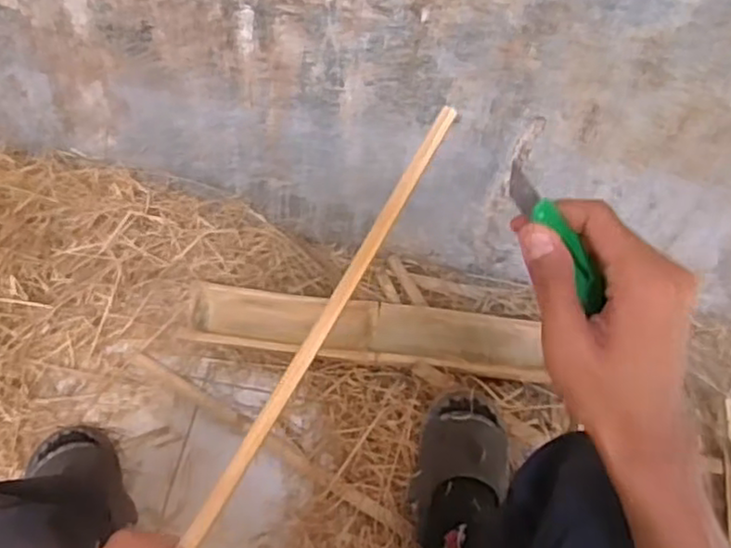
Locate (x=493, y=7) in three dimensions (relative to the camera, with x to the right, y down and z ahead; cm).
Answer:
(15.5, -32.9, 80.8)

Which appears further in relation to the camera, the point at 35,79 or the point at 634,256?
the point at 35,79

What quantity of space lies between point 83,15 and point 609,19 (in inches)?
27.15

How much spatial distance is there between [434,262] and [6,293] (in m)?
0.730

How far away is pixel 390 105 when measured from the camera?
0.973 m

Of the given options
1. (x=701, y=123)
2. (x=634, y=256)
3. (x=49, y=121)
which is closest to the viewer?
(x=634, y=256)

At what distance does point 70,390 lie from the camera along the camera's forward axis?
1.024m

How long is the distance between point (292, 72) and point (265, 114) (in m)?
0.094

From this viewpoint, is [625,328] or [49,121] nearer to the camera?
[625,328]

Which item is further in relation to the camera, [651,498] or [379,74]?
[379,74]

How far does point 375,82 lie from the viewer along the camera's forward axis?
0.934 metres

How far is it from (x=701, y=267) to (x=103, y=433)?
3.120ft

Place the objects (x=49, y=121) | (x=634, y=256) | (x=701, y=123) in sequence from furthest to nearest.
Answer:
(x=49, y=121), (x=701, y=123), (x=634, y=256)

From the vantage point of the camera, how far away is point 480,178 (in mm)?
1023

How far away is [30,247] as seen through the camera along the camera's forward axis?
1.088 m

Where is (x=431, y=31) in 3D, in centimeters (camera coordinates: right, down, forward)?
(8.4, -31.5, 84.7)

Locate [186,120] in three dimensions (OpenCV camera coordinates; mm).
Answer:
(-283, -244, 1027)

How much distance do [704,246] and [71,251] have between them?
1027mm

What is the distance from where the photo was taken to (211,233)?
45.13 inches

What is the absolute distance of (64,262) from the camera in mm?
1130

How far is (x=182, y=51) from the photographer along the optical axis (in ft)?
3.039

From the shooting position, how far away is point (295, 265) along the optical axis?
1.173m

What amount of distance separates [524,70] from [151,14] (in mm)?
509
